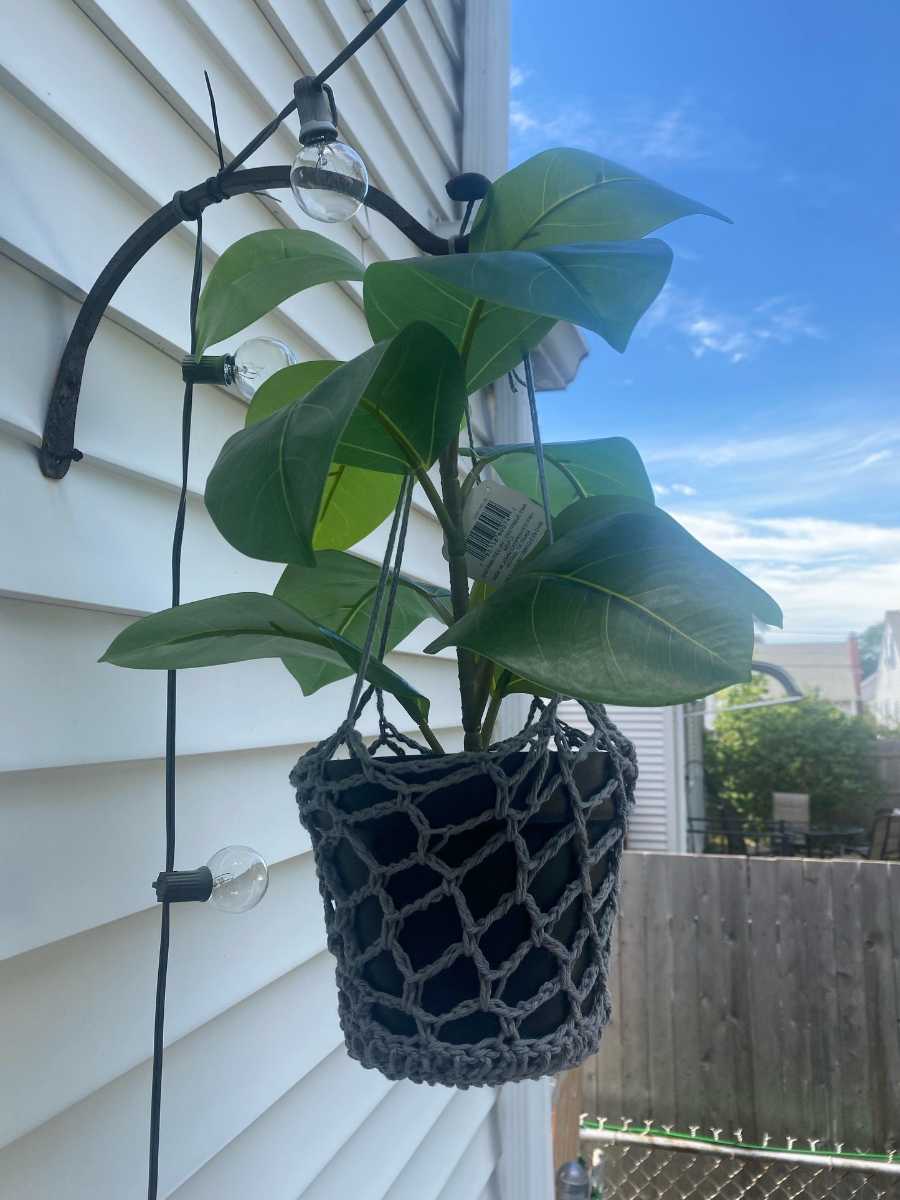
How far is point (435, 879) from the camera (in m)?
0.467
